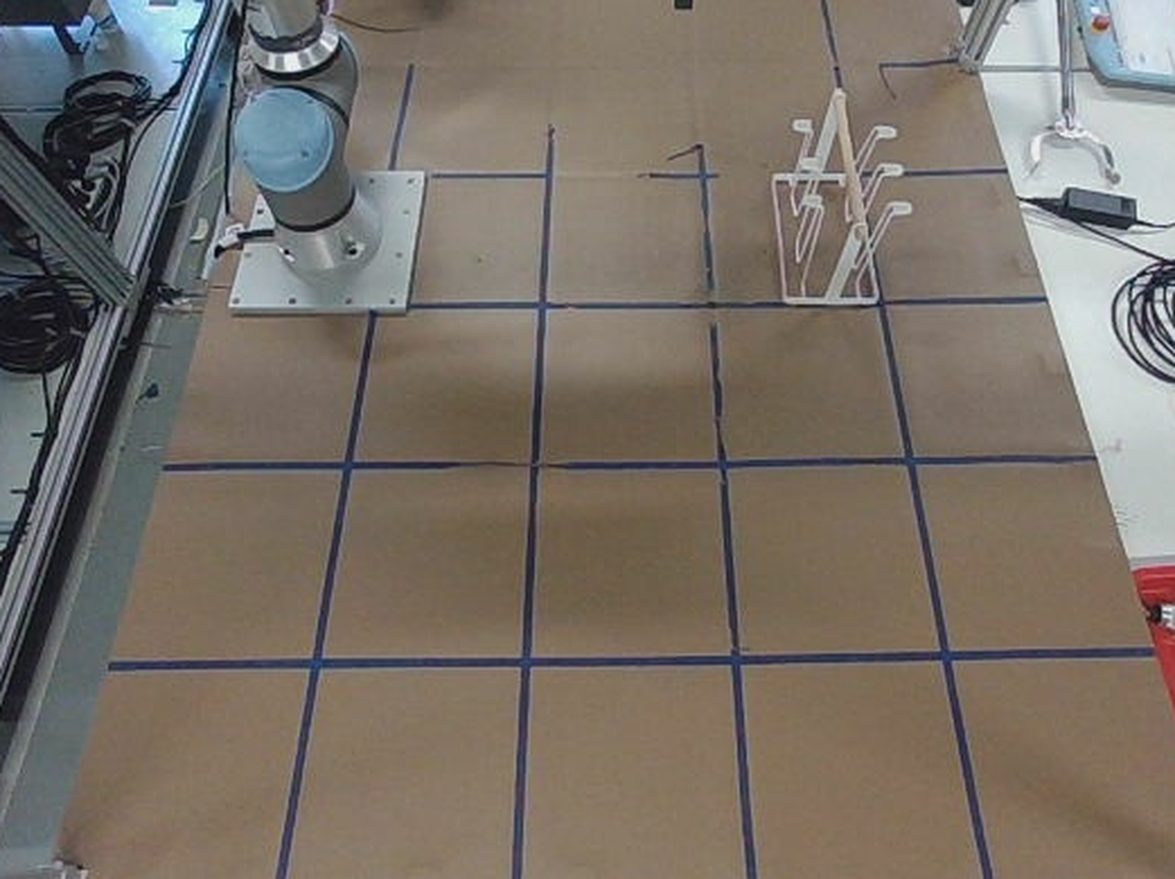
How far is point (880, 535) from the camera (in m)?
1.012
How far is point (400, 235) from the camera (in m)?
1.225
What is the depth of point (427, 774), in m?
0.889
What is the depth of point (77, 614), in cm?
177.1
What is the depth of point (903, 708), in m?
0.916
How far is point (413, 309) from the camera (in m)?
1.183
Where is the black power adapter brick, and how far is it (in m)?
(1097, 206), 1.331 m
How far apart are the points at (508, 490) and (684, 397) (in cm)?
26.0
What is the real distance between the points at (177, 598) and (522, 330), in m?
0.531
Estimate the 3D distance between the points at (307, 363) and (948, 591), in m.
0.871
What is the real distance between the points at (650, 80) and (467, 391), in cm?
63.6
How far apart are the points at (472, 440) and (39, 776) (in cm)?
128.5
